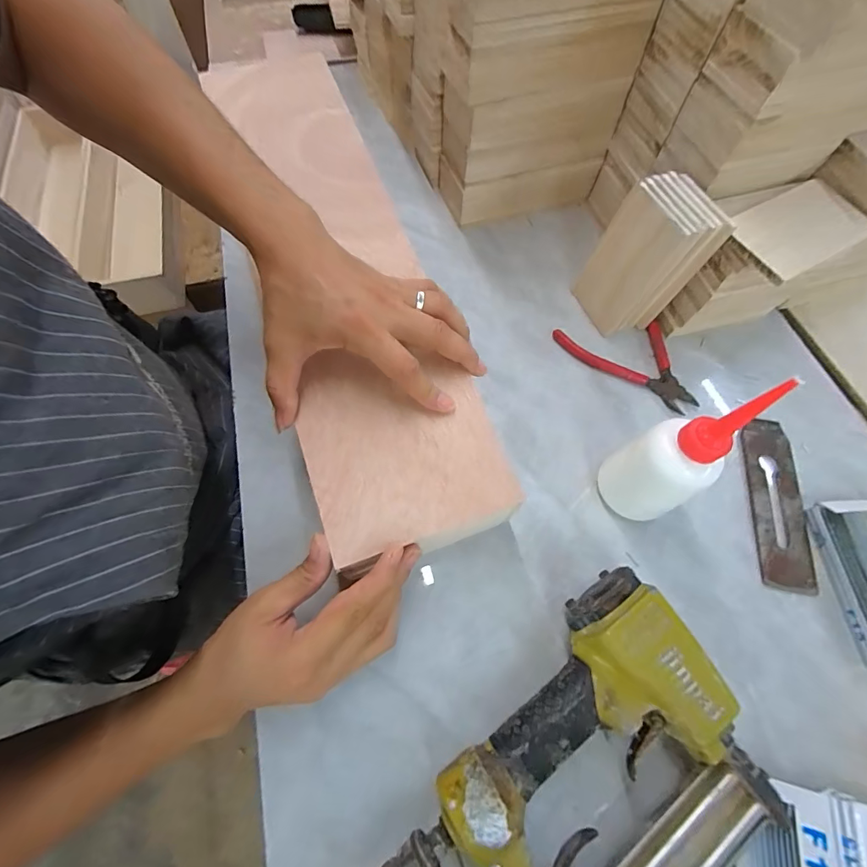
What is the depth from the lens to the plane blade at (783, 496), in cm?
37.5
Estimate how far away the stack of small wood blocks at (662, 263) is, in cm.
41.5
